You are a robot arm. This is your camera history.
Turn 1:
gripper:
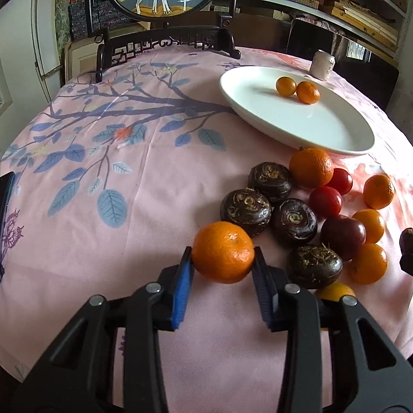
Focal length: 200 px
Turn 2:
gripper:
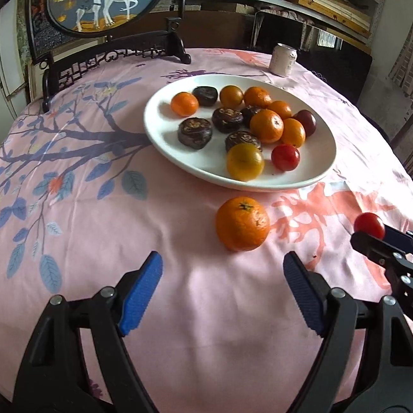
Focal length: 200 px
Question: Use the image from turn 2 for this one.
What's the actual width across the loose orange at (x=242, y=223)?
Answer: 4.3 cm

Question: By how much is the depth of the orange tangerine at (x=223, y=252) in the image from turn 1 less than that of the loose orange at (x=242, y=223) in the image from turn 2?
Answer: 4.4 cm

